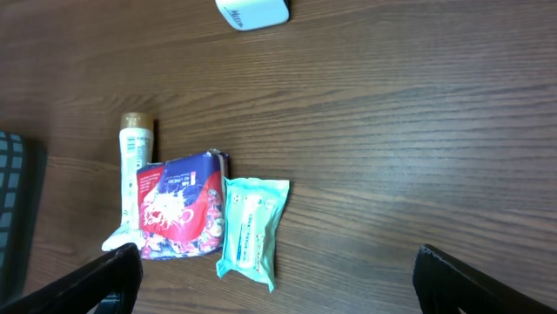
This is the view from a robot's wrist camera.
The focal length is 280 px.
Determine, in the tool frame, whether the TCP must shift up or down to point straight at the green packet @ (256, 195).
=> down
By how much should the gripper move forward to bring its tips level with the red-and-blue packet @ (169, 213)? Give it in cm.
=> 20.9 centimetres
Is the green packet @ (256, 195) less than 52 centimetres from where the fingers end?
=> yep
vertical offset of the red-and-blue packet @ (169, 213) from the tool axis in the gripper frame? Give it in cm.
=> down: 13.4 centimetres
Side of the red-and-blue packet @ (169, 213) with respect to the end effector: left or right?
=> left
